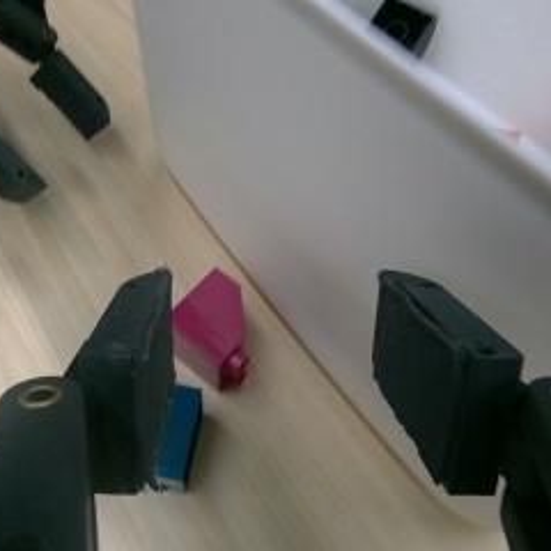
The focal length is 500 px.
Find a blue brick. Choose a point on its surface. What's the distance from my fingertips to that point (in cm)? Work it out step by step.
Where the fingertips would meet: pixel (270, 304), depth ≈ 11.2 cm
Blue brick: pixel (182, 439), depth ≈ 16.8 cm
Ahead = object depth - fingertip depth = 16.8 - 11.2 = 5.6 cm
Right of the fingertips ≈ -2.5 cm
Down from the fingertips ≈ 4.9 cm
Straight-line distance = sqrt(ahead^2 + right^2 + down^2) = sqrt(5.6^2 + (-2.5)^2 + 4.9^2) = 7.8 cm
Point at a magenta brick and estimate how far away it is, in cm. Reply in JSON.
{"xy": [210, 324], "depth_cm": 19.0}
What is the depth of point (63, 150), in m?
0.277
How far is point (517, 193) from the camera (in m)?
0.082
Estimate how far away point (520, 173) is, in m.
0.079
